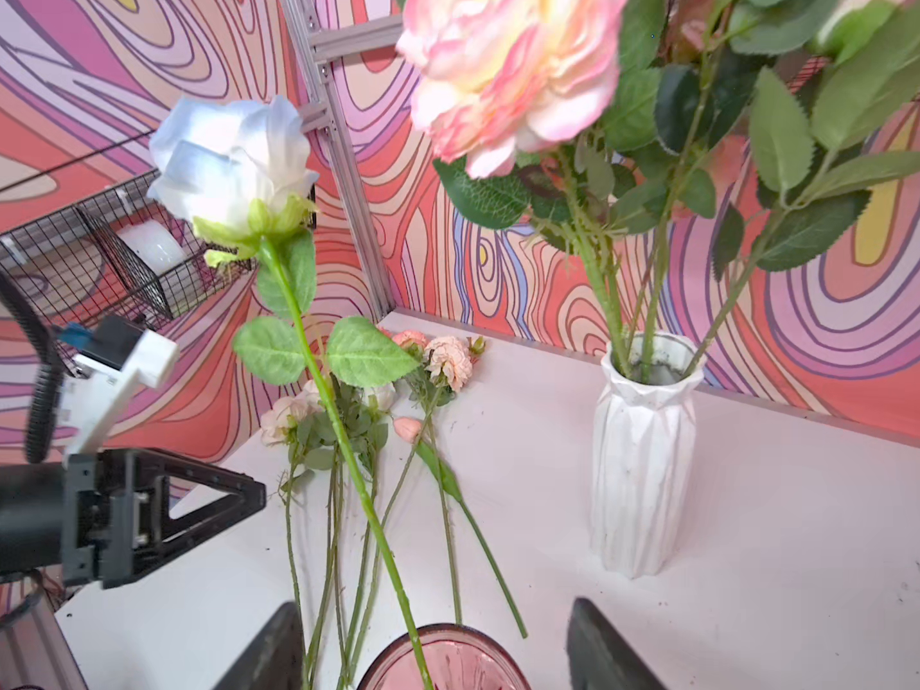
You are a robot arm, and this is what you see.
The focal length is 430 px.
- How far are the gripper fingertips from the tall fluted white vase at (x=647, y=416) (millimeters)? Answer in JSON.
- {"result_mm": 281}
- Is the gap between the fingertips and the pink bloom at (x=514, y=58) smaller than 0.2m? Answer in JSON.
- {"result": true}
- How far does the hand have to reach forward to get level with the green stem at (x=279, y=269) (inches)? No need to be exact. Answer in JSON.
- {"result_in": 5}
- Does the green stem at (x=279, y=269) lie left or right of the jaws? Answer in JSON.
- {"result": "left"}
